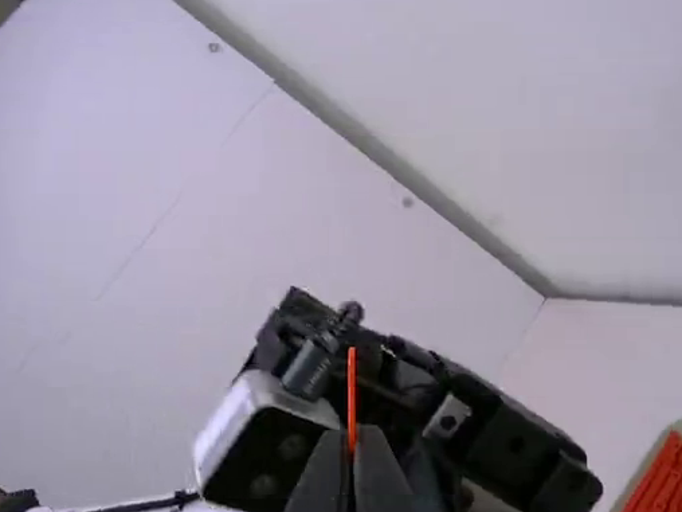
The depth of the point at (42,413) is 81.5 cm.
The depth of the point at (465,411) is 19.6 cm.
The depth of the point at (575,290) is 87.6 cm.
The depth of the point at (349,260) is 89.1 cm.
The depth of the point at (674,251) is 58.0 cm.
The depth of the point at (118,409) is 83.1 cm.
